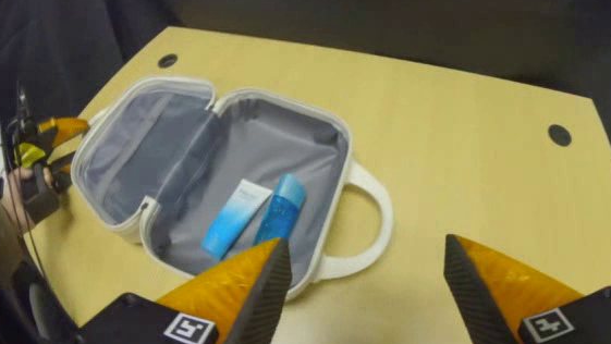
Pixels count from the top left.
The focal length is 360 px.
**Please tell me the depth of the spot at x=440, y=197 as seen from the camera. Use centimeters. Use a full sentence.**
The image puts the spot at x=440, y=197 at a depth of 46.7 centimeters.

**Can you tell how far the desk at pixel x=476, y=155 is from the camera? Use centimeters. Use a full sentence.**
Along the camera's viewing axis, the desk at pixel x=476, y=155 is 51.0 centimeters out.

**Could you estimate how far the spot at x=439, y=179 is from the camera? Use centimeters. Use a full sentence.**
The depth of the spot at x=439, y=179 is 48.7 centimeters.

**Say the depth of the spot at x=497, y=197. Use centimeters. Use a full sentence.**
In this image, the depth of the spot at x=497, y=197 is roughly 45.7 centimeters.

